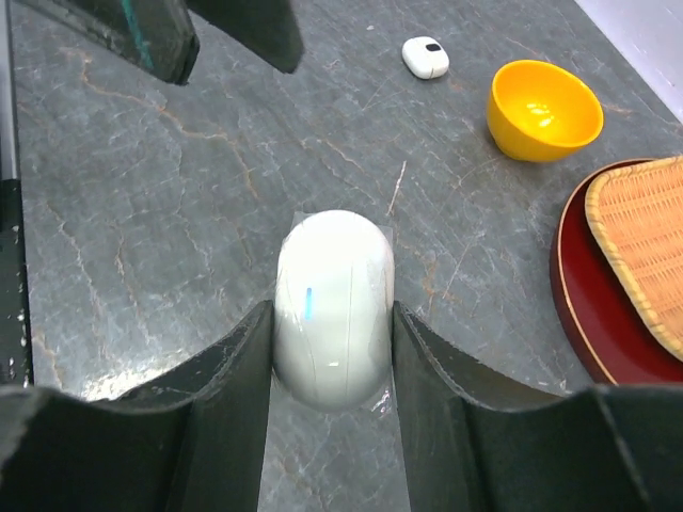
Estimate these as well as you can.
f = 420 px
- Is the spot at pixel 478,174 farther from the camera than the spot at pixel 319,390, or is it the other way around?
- the spot at pixel 478,174
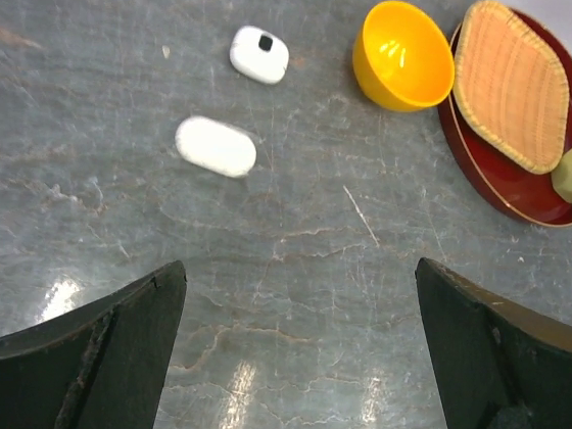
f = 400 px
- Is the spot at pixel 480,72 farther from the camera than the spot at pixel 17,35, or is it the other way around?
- the spot at pixel 480,72
